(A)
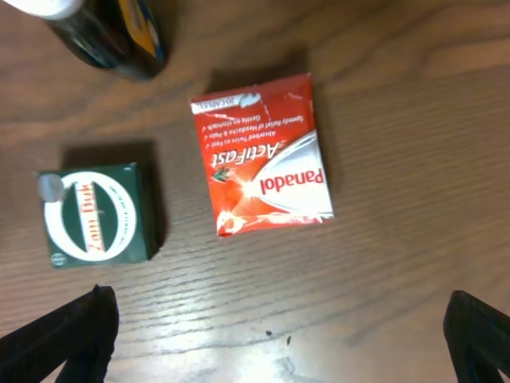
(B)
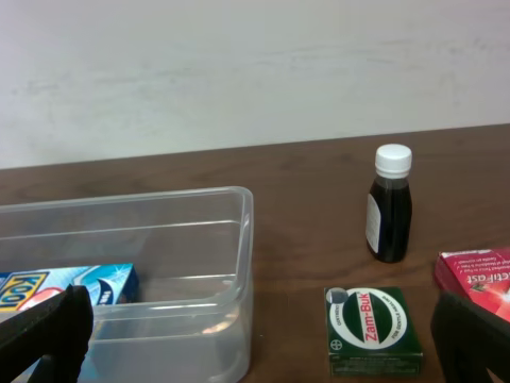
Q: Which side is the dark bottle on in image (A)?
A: left
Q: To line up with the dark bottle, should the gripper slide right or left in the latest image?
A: right
